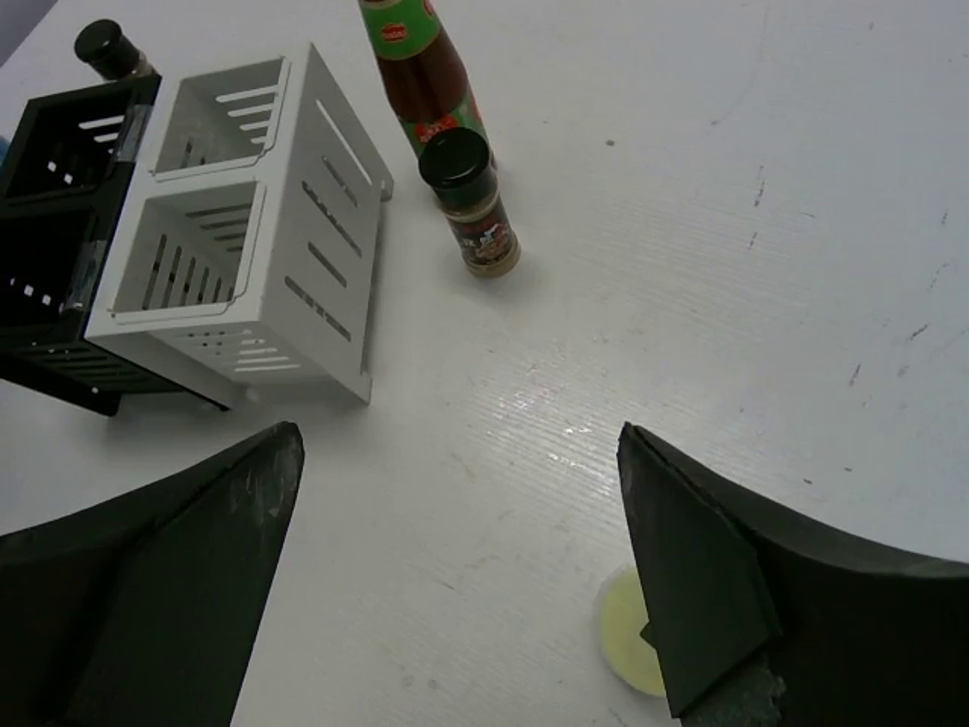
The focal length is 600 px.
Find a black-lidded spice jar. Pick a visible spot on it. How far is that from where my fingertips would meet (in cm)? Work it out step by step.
Where the fingertips would meet: at (459, 438), depth ≈ 14.9 cm
Black-lidded spice jar: at (456, 158), depth ≈ 32.7 cm
Forward = object depth - fingertip depth = 32.7 - 14.9 = 17.8 cm
Right of the fingertips ≈ -0.9 cm
Down from the fingertips ≈ -13.5 cm
Distance = √(forward² + right² + down²) = √(17.8² + (-0.9)² + (-13.5)²) = 22.4 cm
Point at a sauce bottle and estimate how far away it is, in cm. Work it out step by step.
Location: (418, 61)
Edges: (384, 81), (459, 57)
Size in the image = √((459 - 384)² + (81 - 57)²) = 79 px
Physical size ≈ 4.7 cm
Distance from the camera = focal length × physical size / size in the image = 600 × 4.7 / 79 = 35.7 cm
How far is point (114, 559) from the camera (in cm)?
7.6
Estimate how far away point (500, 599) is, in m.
0.338
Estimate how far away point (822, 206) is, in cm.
37.7
